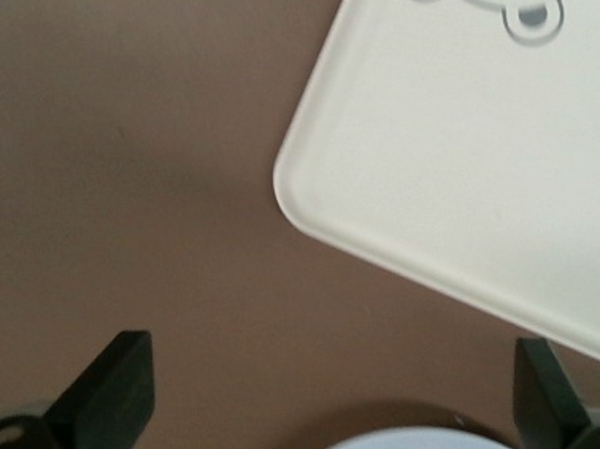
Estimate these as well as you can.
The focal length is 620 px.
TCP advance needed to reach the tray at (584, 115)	0.20 meters
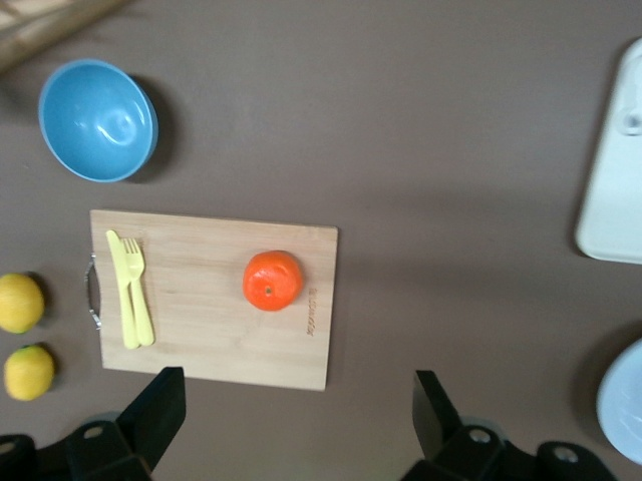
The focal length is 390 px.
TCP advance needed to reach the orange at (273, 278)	0.30 meters
